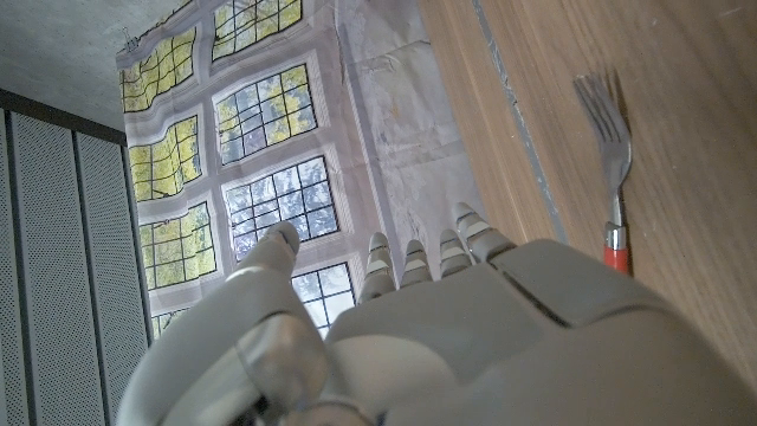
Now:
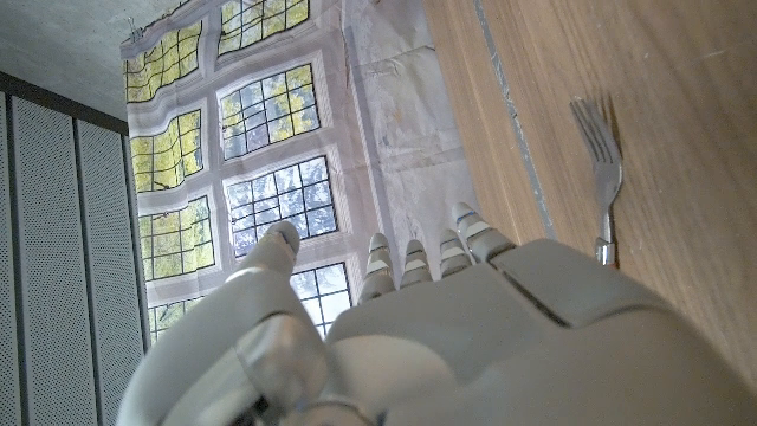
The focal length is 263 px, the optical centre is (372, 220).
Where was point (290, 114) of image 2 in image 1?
[286, 115]
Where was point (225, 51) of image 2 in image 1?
[219, 56]
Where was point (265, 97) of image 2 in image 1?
[261, 100]
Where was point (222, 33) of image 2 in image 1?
[216, 38]
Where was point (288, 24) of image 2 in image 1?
[281, 25]
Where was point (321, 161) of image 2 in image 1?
[319, 161]
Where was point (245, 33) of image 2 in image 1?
[239, 37]
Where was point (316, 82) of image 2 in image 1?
[311, 81]
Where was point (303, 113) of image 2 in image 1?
[299, 113]
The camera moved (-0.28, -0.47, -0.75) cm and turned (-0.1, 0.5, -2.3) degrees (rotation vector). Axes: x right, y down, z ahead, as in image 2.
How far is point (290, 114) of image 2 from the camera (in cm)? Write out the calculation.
Match in image 1: (286, 115)
Lens distortion: small, but non-square pixels can throw off triangulation
Depth by eye ≈ 63.7 cm
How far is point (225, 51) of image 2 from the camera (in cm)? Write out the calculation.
Match in image 1: (219, 56)
Lens distortion: small, but non-square pixels can throw off triangulation
Depth by eye ≈ 71.9 cm
